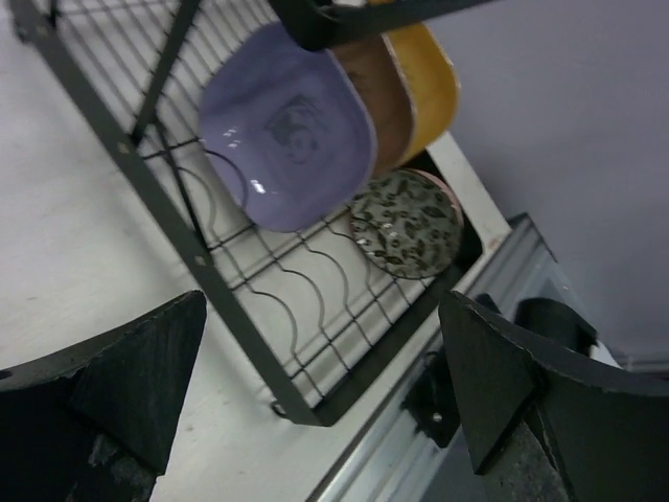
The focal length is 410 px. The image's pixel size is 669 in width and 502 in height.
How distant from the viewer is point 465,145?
0.649m

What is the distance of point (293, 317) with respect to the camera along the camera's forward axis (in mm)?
363

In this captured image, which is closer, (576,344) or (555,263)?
(576,344)

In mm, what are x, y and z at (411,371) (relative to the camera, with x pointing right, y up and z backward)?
(76, -127, -441)

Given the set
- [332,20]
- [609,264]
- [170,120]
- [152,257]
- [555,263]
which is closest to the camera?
[332,20]

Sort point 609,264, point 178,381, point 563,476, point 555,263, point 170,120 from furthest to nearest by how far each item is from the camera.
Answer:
point 555,263
point 609,264
point 170,120
point 178,381
point 563,476

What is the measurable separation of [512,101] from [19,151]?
571 millimetres

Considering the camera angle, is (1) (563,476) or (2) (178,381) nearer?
(1) (563,476)

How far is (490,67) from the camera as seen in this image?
56.9 centimetres

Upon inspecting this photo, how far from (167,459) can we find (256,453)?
233mm

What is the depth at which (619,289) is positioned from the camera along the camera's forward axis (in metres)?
0.612

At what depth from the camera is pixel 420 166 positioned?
0.467 metres

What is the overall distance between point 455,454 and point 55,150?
473 mm

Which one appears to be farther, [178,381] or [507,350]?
[178,381]

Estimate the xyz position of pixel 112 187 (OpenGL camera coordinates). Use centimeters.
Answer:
(-18.4, 5.4, -32.5)

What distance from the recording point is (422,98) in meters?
0.391

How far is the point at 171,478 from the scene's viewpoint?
29.3 centimetres

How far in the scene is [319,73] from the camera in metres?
0.303

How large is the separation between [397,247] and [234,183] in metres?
0.186

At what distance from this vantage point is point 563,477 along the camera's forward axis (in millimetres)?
75

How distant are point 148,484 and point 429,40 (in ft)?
1.242

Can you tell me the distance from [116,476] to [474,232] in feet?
1.407

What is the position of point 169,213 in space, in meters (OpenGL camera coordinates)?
(-0.120, 0.028, -0.284)
